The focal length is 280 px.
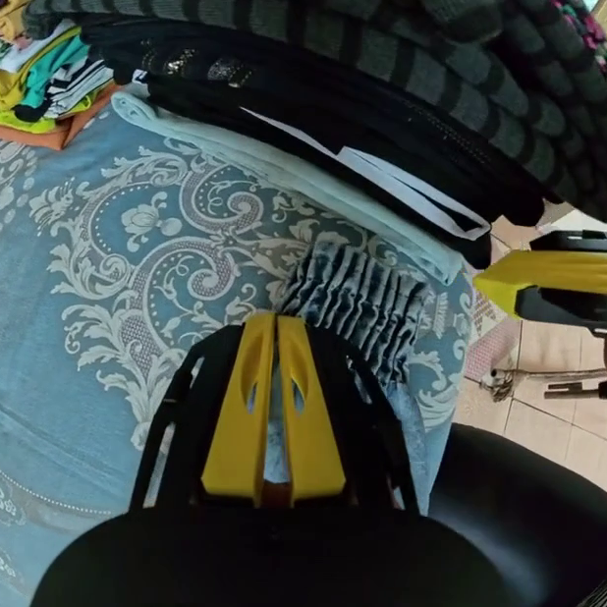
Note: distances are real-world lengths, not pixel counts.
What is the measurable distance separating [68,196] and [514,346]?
4.665ft

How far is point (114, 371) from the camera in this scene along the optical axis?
19.4 centimetres

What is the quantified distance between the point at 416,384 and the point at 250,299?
165mm

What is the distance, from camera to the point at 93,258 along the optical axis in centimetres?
21.4

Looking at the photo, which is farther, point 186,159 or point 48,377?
point 186,159

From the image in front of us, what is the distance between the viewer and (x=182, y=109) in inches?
8.24

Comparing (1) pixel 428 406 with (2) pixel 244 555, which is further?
(1) pixel 428 406

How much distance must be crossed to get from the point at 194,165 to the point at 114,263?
13.1 centimetres

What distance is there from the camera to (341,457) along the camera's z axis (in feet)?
0.216

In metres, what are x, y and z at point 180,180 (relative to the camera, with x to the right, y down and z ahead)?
(-0.122, -0.128, 0.250)

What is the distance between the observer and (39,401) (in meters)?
0.171

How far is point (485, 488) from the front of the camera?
0.665 ft

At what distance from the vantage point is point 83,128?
9.89 inches

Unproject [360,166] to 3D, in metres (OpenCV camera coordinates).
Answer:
(0.046, -0.105, 0.199)

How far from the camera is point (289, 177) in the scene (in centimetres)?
22.9

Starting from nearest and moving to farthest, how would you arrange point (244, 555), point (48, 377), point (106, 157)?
1. point (244, 555)
2. point (48, 377)
3. point (106, 157)

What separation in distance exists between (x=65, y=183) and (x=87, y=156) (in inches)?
1.67

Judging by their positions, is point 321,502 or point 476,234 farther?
point 476,234

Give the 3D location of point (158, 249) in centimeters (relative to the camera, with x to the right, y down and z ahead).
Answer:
(-13.0, -5.1, 22.8)

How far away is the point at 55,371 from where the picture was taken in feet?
0.595

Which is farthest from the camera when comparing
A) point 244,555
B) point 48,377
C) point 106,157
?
point 106,157

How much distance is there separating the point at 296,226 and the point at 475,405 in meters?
1.010

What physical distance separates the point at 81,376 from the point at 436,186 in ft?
1.085
